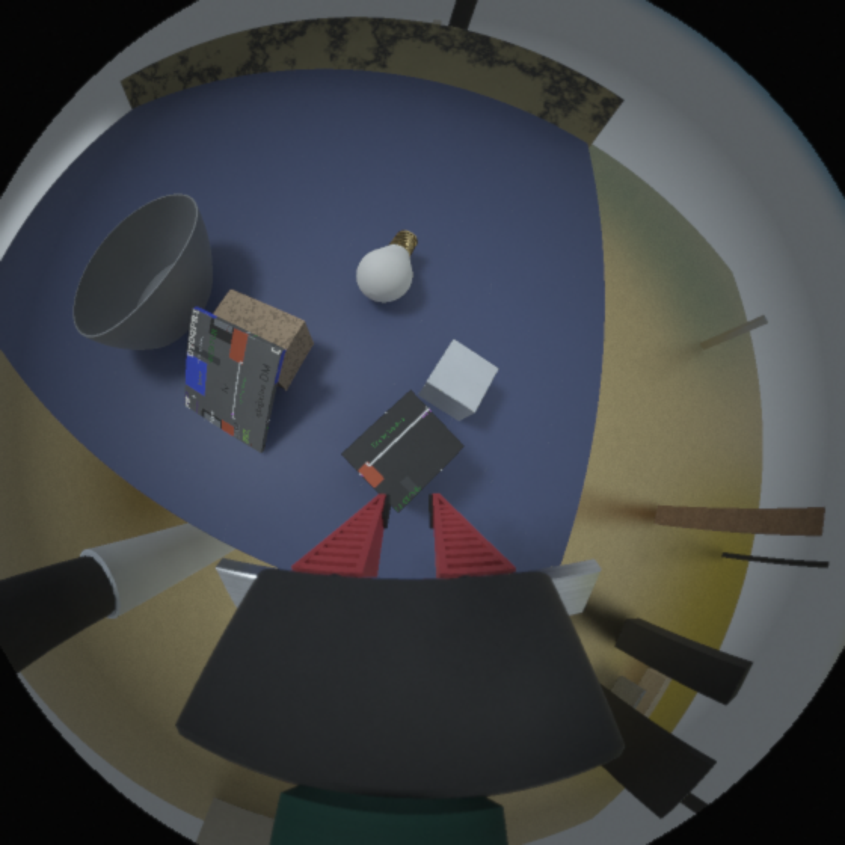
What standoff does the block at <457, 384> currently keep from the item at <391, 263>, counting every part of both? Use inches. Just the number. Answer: 2.7
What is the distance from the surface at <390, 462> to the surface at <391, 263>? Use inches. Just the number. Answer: 6.9
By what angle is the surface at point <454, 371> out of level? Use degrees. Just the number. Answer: 0
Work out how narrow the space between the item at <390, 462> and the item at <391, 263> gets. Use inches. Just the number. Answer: 4.1
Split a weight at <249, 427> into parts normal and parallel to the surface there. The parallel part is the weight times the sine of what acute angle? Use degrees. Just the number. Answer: 39
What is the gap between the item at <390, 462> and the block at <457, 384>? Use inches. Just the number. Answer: 1.0
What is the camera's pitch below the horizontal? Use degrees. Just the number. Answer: 77
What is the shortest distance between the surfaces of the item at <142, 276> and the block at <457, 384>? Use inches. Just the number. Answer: 9.4
